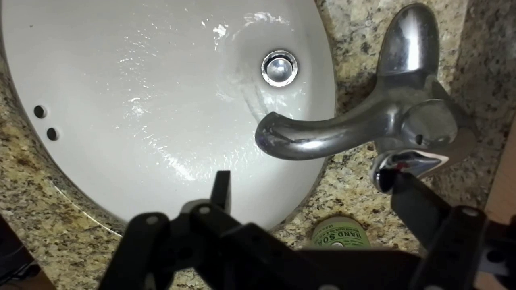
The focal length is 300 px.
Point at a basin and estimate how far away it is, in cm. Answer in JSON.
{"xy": [146, 91], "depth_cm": 42.1}
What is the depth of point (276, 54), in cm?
42.2
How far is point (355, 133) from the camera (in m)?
0.235
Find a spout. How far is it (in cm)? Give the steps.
Position in the image: (291, 139)
Opposite edges: (256, 143), (396, 115)
Size in the image = √((396 − 256)² + (143 − 115)²) = 143 px
Actual size ≈ 11.5 cm
Depth = focal length × actual size ÷ size in the image = 300 × 11.5 ÷ 143 = 24.1 cm
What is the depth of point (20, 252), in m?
0.589
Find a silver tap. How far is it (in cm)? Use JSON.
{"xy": [409, 118], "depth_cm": 22.8}
